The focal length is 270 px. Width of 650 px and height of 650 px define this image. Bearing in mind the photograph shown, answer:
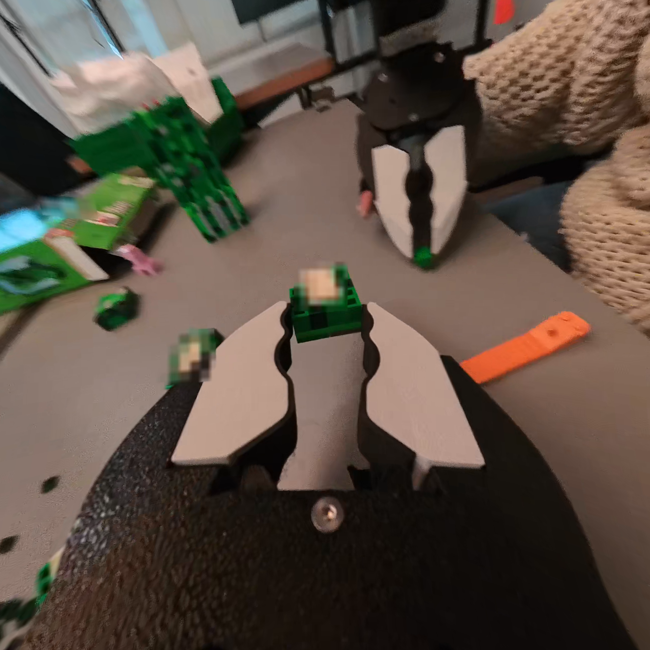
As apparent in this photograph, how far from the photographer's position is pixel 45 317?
1.206 ft

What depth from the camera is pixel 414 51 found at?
20.6cm

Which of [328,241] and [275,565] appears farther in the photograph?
[328,241]

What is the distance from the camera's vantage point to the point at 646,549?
103 millimetres

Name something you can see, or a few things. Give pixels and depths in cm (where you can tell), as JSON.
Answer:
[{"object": "green box", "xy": [42, 260], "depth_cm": 35.3}, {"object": "grey table", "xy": [288, 242], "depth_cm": 31.9}, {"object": "green block assembly", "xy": [327, 316]}]

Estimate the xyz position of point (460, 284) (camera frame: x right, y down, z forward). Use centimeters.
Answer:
(10.4, -3.1, 20.9)

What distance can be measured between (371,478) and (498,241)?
0.685ft

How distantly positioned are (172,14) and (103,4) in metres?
0.64

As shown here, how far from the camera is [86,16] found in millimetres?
2761

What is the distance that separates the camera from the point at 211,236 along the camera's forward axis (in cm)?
36.5

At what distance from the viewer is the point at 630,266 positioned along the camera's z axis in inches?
7.26

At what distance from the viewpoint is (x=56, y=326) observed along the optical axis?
13.49 inches

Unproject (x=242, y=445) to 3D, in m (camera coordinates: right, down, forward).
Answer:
(-0.020, 0.029, 0.065)

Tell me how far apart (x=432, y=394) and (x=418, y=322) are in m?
0.13

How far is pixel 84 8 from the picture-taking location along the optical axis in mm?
2727

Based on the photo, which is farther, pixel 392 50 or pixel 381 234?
pixel 381 234

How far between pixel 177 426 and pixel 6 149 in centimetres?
156.5

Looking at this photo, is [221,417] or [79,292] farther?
[79,292]
